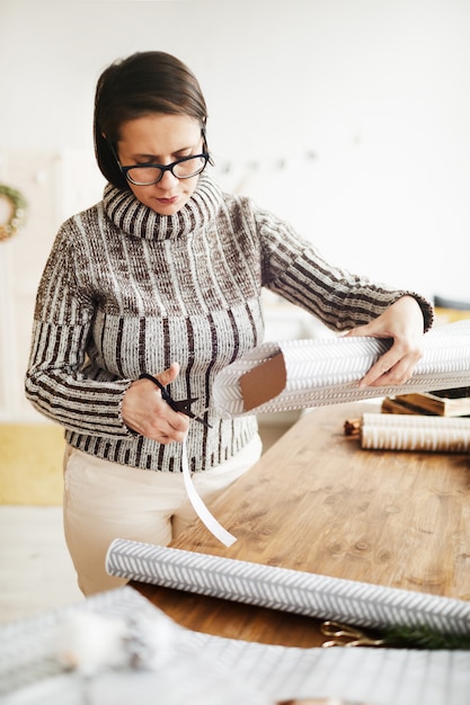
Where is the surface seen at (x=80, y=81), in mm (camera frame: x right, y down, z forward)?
(-1215, -2134, 5043)

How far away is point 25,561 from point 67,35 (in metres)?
4.01

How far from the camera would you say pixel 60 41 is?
5.00m

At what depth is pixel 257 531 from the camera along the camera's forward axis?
998mm

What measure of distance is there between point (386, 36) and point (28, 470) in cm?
384

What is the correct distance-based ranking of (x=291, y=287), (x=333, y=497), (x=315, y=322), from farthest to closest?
(x=315, y=322)
(x=291, y=287)
(x=333, y=497)

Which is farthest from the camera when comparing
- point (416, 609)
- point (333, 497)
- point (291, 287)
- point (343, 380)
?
point (291, 287)

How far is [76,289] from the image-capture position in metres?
1.27

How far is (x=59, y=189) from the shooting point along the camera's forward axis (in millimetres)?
4625

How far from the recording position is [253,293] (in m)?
1.36

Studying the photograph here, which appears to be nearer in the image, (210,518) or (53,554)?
(210,518)

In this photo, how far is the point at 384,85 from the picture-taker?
15.2 ft

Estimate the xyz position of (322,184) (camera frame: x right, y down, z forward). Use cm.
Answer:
(67, -128, 487)

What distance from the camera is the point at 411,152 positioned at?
4688 millimetres

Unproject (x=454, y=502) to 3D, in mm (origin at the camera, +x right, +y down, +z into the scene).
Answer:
(385, 264, 1122)

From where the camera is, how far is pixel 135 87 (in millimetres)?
1153

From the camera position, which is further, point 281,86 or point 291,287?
point 281,86

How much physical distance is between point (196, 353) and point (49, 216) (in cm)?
376

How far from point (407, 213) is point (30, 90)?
310 centimetres

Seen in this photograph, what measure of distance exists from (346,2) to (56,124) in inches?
93.7

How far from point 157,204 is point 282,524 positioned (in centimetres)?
65

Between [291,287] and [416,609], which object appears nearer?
[416,609]

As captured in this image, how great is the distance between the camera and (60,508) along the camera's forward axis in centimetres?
342
